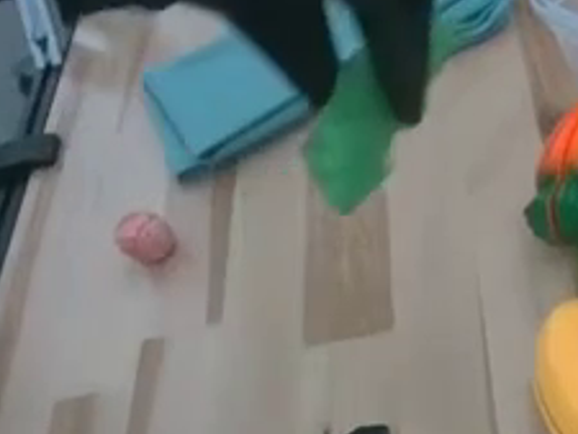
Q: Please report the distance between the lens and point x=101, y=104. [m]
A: 0.614 metres
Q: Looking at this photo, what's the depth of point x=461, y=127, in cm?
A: 47.3 centimetres
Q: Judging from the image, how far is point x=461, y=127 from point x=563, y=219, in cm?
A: 11.9 centimetres
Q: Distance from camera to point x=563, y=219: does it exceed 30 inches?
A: no
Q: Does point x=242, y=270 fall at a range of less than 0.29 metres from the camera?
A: no
